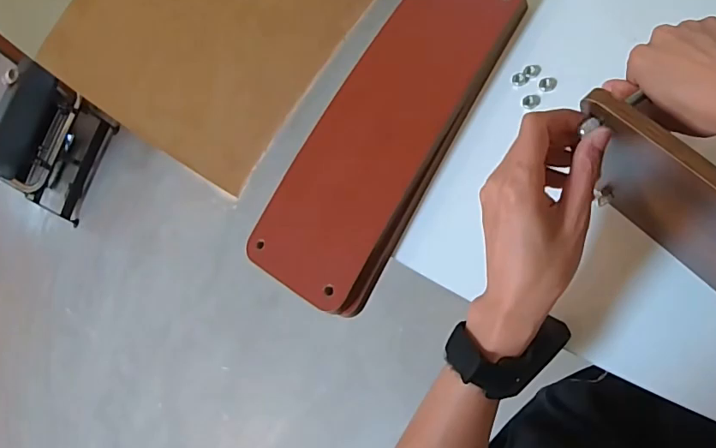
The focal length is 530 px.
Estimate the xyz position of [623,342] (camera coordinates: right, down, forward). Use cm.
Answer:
(20.6, 9.8, 37.3)

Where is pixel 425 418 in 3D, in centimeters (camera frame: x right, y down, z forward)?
(4.3, 14.3, 36.9)

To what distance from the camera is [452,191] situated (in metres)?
0.49

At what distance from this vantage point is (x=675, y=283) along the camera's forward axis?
36.2 cm

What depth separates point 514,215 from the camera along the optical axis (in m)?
0.31

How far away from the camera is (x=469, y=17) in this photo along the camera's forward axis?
0.53 metres

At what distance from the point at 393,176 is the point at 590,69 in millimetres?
222

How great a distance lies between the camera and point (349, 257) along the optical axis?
494 millimetres

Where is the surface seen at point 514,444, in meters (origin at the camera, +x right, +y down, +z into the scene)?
(0.169, 0.261, 0.560)

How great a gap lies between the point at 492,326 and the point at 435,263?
0.15 meters

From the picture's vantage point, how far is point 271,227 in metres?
0.55

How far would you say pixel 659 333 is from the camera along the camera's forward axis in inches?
14.03

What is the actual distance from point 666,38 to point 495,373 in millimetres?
255

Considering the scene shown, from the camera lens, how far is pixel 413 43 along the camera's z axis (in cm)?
54.6

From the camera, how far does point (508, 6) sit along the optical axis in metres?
0.51
